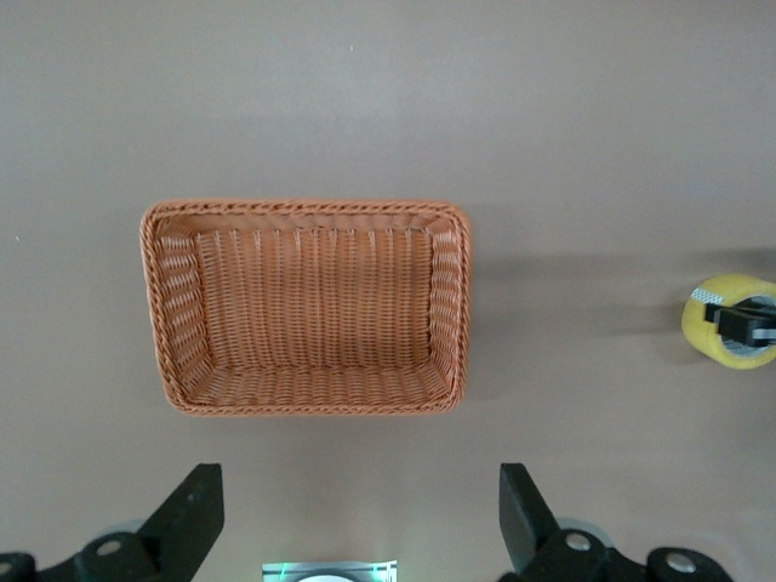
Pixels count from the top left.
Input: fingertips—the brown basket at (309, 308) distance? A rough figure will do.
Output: The brown basket at (309, 308) is located 41 cm from the end effector's fingertips.
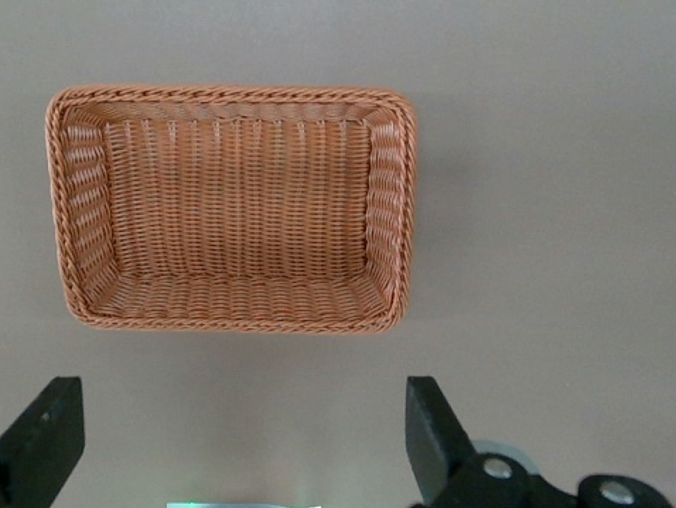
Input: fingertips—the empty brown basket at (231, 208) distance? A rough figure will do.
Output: The empty brown basket at (231, 208) is located 42 cm from the end effector's fingertips.
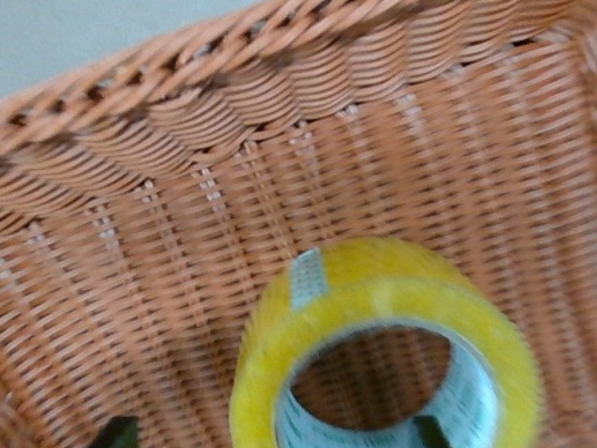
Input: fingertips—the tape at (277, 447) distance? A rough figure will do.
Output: The tape at (277, 447) is located 2 cm from the end effector's fingertips.
